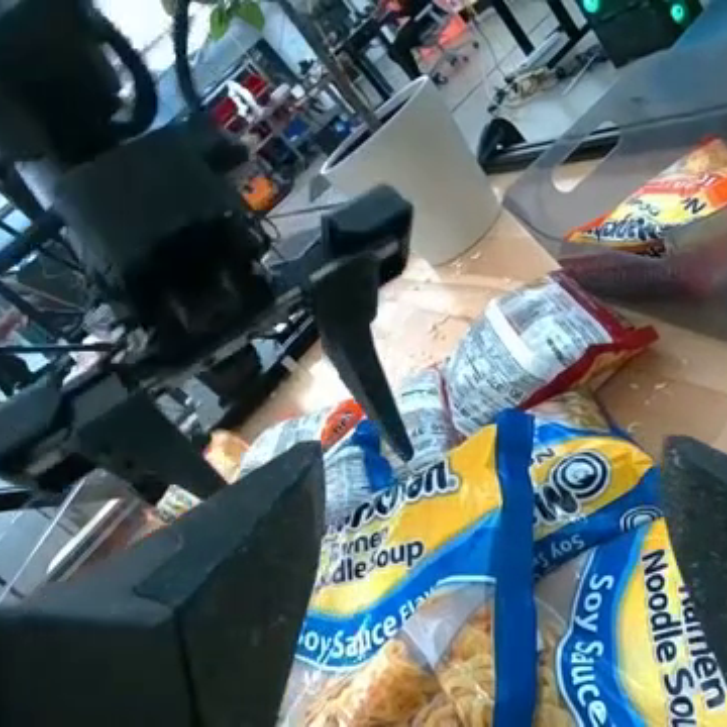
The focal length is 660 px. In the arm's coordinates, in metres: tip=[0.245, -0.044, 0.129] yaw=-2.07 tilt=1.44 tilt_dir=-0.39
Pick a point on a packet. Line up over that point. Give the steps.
Packet: pixel (548, 342)
Spot straight below the gripper: right of the picture
Error right in the picture ≈ -0.024 m
Error up in the picture ≈ 0.225 m
Picture right, in the arm's axes = (cos(yaw), sin(yaw)) = (cos(-2.07), sin(-2.07)) = (-0.479, -0.878)
Picture up, in the arm's axes = (-sin(yaw), cos(yaw)) = (0.878, -0.479)
Move = error right × picture right + error up × picture up = -0.024 × (-0.479, -0.878) + 0.225 × (0.878, -0.479) = (0.209, -0.087) m
New position = tip + move = (0.245, -0.044) + (0.209, -0.087) = (0.454, -0.131) m
Length of the move = √(0.209² + (-0.087)²) = 0.226 m
Lined up before moving (within 0.02 m)? 0.226 ≥ 0.02, so no
